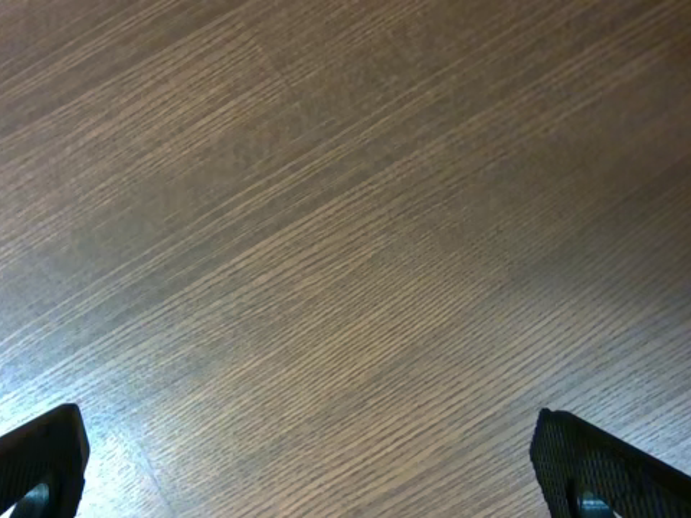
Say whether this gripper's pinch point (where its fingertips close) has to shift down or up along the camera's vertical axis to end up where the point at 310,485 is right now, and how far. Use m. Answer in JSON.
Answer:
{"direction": "down", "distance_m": 0.079}

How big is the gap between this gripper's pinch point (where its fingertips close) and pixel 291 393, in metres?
0.148

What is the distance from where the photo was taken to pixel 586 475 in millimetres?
80

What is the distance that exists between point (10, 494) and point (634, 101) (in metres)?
0.296

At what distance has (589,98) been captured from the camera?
25.0cm

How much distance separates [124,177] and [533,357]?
0.762ft

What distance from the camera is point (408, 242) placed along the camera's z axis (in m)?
0.243

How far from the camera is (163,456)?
234 millimetres

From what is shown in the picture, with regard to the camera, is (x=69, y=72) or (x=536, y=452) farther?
(x=69, y=72)

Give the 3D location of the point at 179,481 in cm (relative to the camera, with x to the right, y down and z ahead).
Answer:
(-8.5, 11.3, 23.3)

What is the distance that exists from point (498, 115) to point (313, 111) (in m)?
0.098

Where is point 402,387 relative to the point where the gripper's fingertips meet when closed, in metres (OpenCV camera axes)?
(0.034, 0.030, 0.143)

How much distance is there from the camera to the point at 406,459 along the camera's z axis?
9.24 inches

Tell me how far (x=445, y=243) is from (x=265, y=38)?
0.483 ft

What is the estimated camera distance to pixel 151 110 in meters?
0.247

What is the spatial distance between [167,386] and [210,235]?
81 millimetres

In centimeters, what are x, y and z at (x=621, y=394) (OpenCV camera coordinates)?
(13.7, 6.8, 23.8)

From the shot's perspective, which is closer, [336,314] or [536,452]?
[536,452]

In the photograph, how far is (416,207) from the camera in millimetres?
244

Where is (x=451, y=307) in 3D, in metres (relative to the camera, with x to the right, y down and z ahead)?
(0.053, 0.024, 0.241)

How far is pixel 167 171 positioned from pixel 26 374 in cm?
13.0

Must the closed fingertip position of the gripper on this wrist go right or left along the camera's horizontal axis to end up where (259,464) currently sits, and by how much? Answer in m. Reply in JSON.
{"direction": "left", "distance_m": 0.038}

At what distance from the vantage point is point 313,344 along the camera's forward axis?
0.239 meters

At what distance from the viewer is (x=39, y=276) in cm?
24.0
